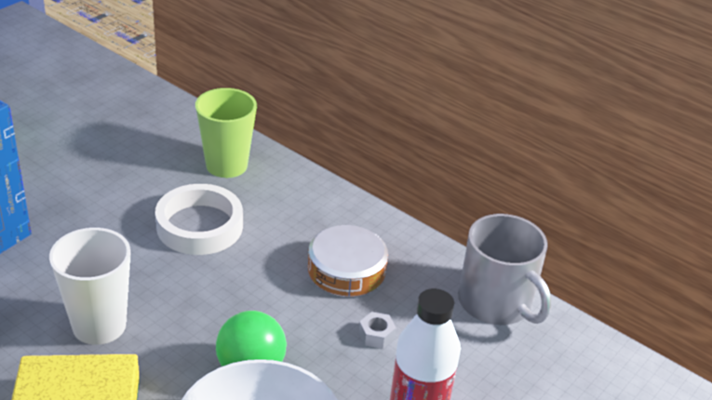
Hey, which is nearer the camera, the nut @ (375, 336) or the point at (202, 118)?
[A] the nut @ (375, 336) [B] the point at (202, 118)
A
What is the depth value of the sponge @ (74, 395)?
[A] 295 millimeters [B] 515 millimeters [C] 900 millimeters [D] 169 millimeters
C
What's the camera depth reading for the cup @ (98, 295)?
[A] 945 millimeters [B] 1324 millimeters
A
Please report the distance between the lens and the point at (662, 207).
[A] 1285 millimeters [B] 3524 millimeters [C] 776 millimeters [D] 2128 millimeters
A
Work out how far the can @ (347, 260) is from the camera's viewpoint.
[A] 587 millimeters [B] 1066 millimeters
B
